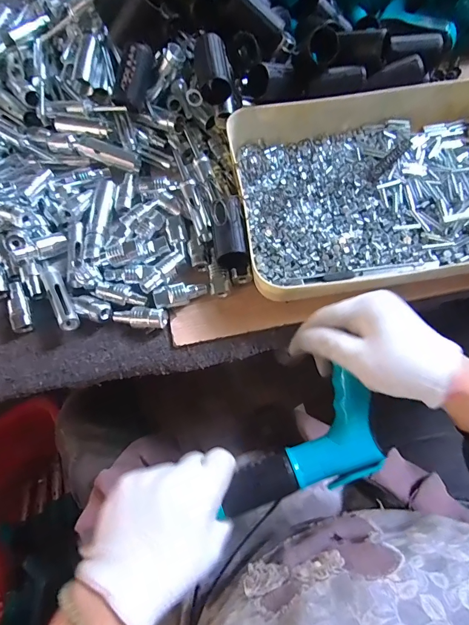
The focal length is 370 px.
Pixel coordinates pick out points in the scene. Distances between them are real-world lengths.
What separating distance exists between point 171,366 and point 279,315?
0.383 ft

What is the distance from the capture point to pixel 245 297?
371 mm

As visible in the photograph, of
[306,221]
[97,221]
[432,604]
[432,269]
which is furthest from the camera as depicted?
[97,221]

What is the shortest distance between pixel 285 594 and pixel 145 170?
0.43 meters

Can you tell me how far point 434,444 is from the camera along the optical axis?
45.8 cm

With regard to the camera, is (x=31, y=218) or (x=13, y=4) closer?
(x=31, y=218)

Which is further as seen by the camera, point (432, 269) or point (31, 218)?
point (31, 218)

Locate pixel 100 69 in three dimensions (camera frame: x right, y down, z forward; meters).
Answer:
(-0.162, -0.294, 0.444)

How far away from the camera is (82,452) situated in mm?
477

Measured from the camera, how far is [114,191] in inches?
16.51

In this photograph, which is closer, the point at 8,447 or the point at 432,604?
the point at 432,604

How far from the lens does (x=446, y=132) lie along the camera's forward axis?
0.44 metres

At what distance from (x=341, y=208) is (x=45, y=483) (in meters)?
0.85

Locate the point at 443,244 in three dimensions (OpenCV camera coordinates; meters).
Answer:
(0.194, -0.063, 0.342)

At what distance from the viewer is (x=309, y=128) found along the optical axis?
43.0cm

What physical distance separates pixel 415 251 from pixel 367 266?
0.05 metres

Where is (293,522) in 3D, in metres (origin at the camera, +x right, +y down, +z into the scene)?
(0.070, 0.249, 0.435)

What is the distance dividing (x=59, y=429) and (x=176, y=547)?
306mm

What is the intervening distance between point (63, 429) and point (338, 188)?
453 millimetres

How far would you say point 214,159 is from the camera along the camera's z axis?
1.404 feet

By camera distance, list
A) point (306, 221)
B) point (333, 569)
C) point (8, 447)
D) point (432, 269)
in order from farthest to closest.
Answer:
point (8, 447), point (306, 221), point (432, 269), point (333, 569)

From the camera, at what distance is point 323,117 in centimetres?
42.5

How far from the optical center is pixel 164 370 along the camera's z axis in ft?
1.18
